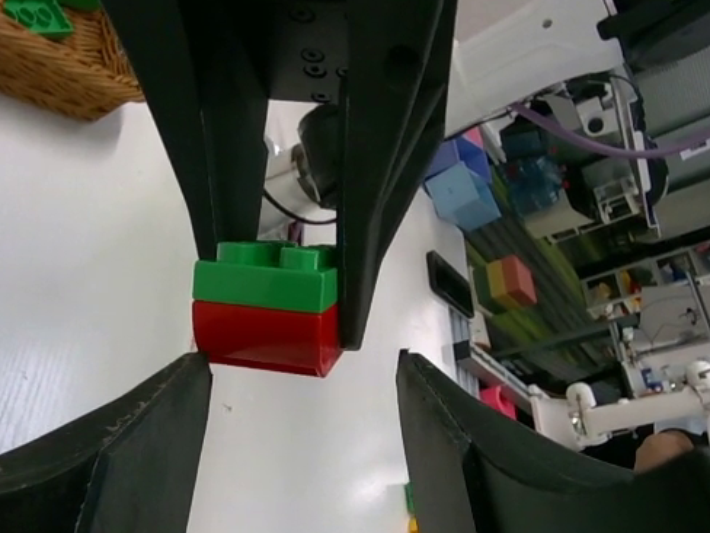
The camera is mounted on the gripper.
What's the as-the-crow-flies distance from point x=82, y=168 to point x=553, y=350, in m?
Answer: 3.577 m
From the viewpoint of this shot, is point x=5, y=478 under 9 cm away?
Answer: Yes
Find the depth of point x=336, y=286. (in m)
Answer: 0.149 m
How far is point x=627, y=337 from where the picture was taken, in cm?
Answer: 327.3 cm
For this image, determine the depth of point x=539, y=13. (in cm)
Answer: 41.4 cm
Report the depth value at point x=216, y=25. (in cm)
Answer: 14.3 cm
